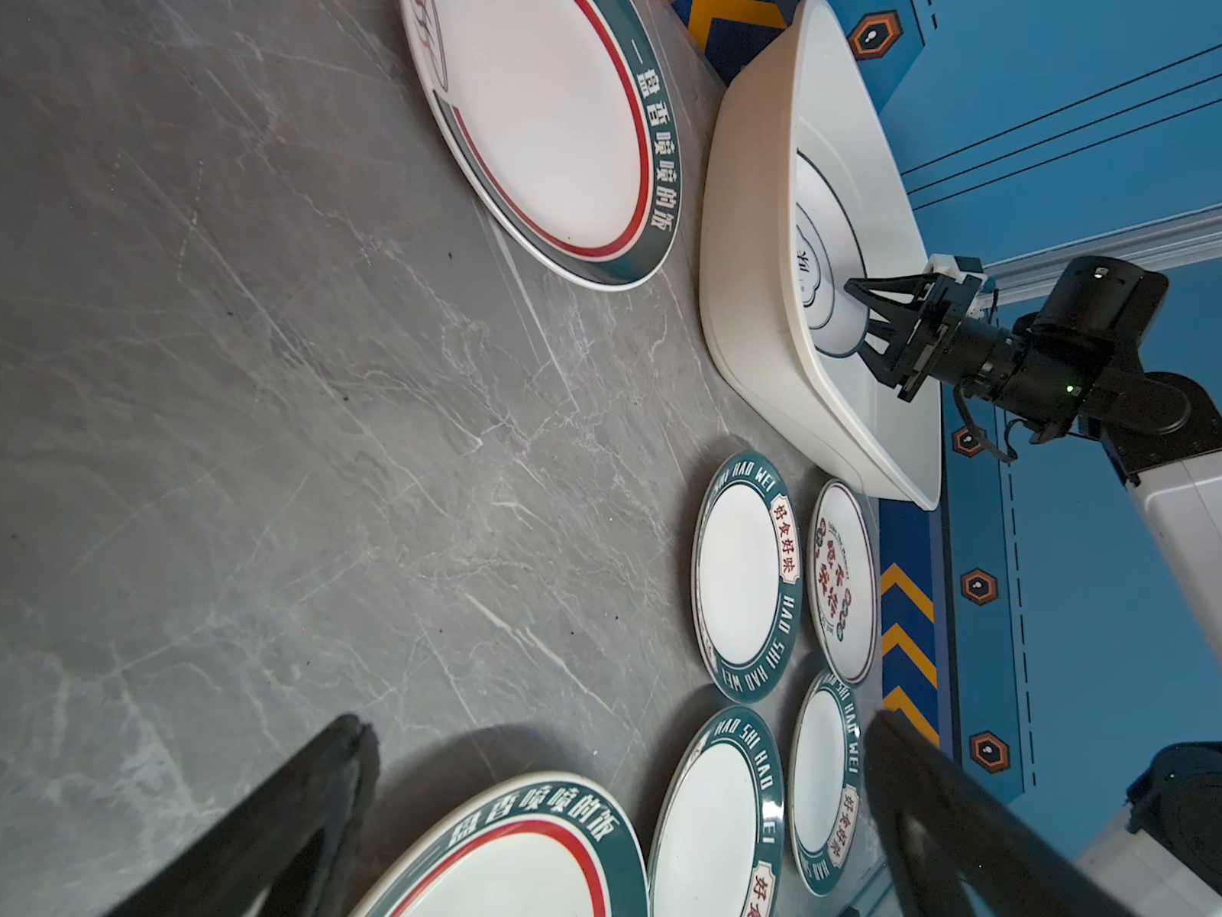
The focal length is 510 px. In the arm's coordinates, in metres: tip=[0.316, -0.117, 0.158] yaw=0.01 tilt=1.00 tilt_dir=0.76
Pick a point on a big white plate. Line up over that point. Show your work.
Big white plate: pixel (746, 542)
Where the gripper would land: (314, 640)
Offset right in the picture ≈ 0.325 m
Offset up in the picture ≈ 0.028 m
Picture right, in the arm's axes = (cos(yaw), sin(yaw)) = (cos(0.01), sin(0.01)) = (1.000, 0.010)
Picture up, in the arm's axes = (-sin(yaw), cos(yaw)) = (-0.010, 1.000)
Move = offset right * picture right + offset up * picture up = 0.325 * (1.000, 0.010) + 0.028 * (-0.010, 1.000) = (0.325, 0.031) m
Target = tip + move = (0.316, -0.117) + (0.325, 0.031) = (0.641, -0.086) m
Length of the move = sqrt(0.325^2 + 0.031^2) = 0.326 m
Lined up to begin with (within 0.02 m)? 0.326 >= 0.02, so no
